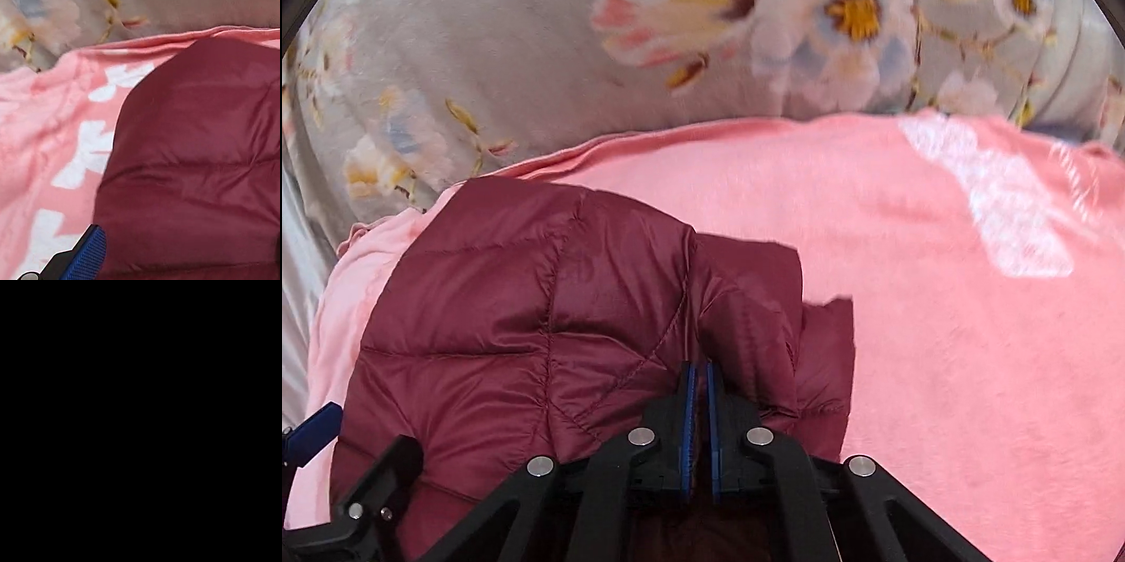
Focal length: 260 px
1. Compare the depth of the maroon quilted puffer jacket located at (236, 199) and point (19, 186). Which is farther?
Point (19, 186).
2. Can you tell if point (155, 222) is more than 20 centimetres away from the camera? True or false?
False.
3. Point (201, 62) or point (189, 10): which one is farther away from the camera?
Point (189, 10).
